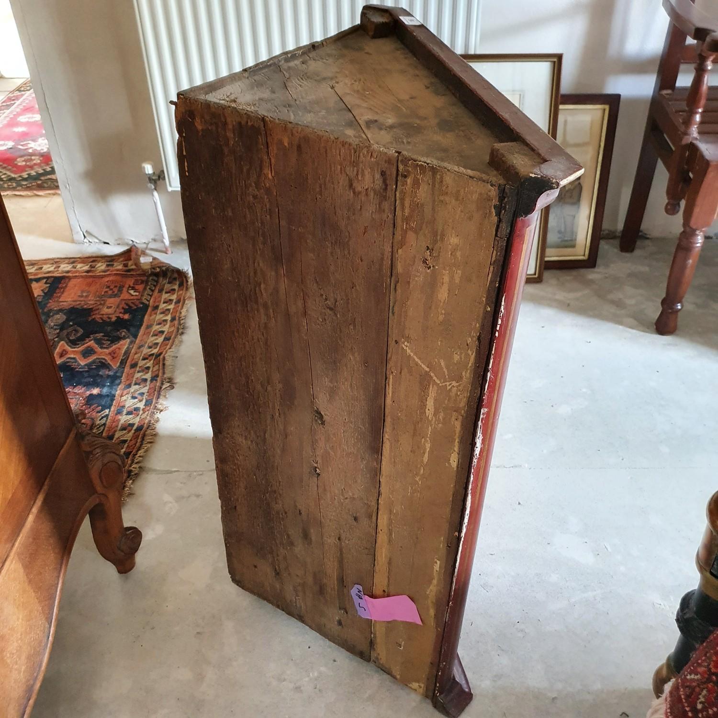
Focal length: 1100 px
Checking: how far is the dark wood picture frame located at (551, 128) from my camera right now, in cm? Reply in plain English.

The dark wood picture frame located at (551, 128) appears at a camera distance of 251.8 cm.

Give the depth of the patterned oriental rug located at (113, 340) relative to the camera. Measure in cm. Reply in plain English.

The patterned oriental rug located at (113, 340) appears at a camera distance of 244.3 cm.

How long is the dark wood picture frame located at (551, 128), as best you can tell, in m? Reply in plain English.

The maximum extent of the dark wood picture frame located at (551, 128) is roughly 0.514 m.

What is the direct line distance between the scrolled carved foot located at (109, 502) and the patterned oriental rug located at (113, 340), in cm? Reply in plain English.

The scrolled carved foot located at (109, 502) and the patterned oriental rug located at (113, 340) sit about 65.1 cm from each other.

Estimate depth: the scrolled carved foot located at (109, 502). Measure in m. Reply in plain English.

The distance from the camera to the scrolled carved foot located at (109, 502) is 1.871 m.

